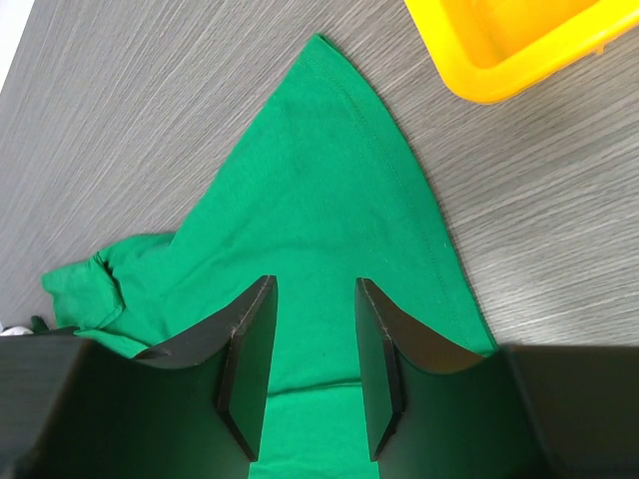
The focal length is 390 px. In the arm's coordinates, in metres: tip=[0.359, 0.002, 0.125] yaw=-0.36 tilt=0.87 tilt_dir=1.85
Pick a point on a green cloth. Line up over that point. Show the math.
Green cloth: pixel (320, 202)
Spot straight below the gripper: (419, 239)
Offset right in the picture ≈ -0.072 m
Offset up in the picture ≈ 0.017 m
Picture right, in the arm's axes = (cos(yaw), sin(yaw)) = (cos(-0.36), sin(-0.36)) = (0.936, -0.352)
Picture up, in the arm's axes = (-sin(yaw), cos(yaw)) = (0.352, 0.936)
Move = offset right × picture right + offset up × picture up = -0.072 × (0.936, -0.352) + 0.017 × (0.352, 0.936) = (-0.061, 0.041) m
Goal = tip + move = (0.359, 0.002) + (-0.061, 0.041) = (0.298, 0.043) m
Distance to move = √((-0.061)² + 0.041²) = 0.073 m
Lined up before moving (within 0.02 m)? 0.073 ≥ 0.02, so no
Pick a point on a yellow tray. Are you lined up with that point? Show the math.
Yellow tray: pixel (520, 55)
Spot straight below the gripper: (419, 239)
Offset right in the picture ≈ 0.056 m
Offset up in the picture ≈ 0.084 m
Picture right, in the arm's axes = (cos(yaw), sin(yaw)) = (cos(-0.36), sin(-0.36)) = (0.936, -0.352)
Picture up, in the arm's axes = (-sin(yaw), cos(yaw)) = (0.352, 0.936)
Move = offset right × picture right + offset up × picture up = 0.056 × (0.936, -0.352) + 0.084 × (0.352, 0.936) = (0.082, 0.059) m
Goal = tip + move = (0.359, 0.002) + (0.082, 0.059) = (0.441, 0.061) m
Distance to move = √(0.082² + 0.059²) = 0.101 m
Lined up (within 0.02 m)? 0.101 ≥ 0.02, so no
